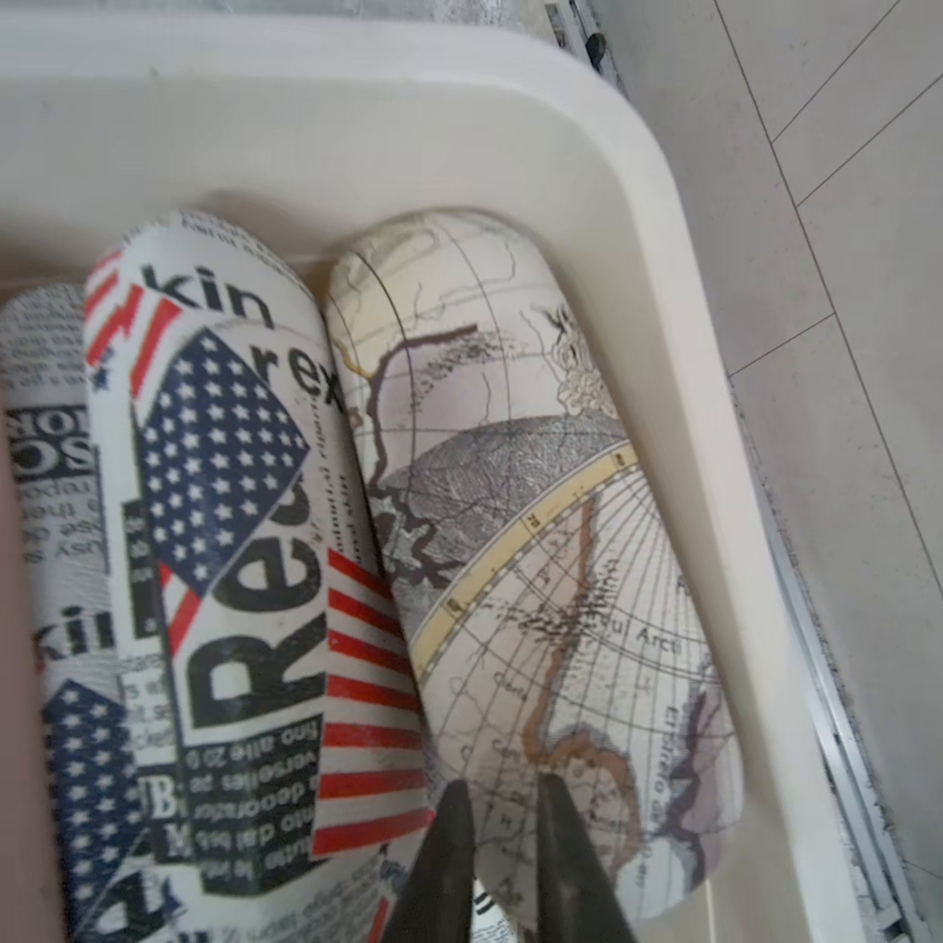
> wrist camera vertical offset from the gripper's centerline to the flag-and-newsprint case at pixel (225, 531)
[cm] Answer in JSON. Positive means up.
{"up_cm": 4}
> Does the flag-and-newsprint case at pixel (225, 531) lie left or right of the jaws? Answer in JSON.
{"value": "left"}
